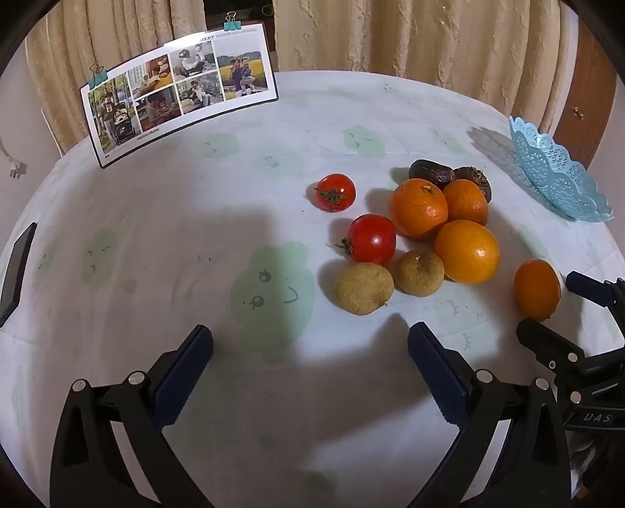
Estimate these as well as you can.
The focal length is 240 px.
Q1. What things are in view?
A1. Tomatoes, orange fruits, brown round fruits, blue bowl, photo sheet, curtains, black grippers

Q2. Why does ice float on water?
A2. Ice floats because it is less dense than liquid water.

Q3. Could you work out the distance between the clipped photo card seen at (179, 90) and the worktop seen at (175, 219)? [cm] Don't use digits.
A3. twenty-three centimetres

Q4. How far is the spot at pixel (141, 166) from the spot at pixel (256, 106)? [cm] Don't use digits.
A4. eighteen centimetres

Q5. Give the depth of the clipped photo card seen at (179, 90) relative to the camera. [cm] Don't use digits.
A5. twenty-four centimetres

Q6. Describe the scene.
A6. A table with a white cloth patterned in pale green holds a group of fruits and vegetables, a light blue lacy bowl and a sheet of photos. Black gripper jaws reach in from the bottom, and another black gripper is at the right beside an orange fruit. Beige curtains hang in the background.

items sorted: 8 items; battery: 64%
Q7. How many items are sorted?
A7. 8 items have been sorted.

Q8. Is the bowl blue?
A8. Yes, the bowl is light blue.

